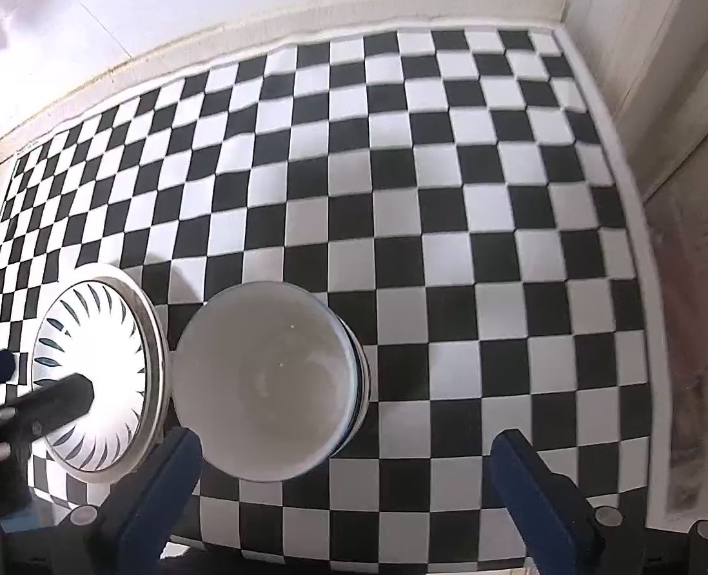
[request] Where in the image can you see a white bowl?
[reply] <270, 383>
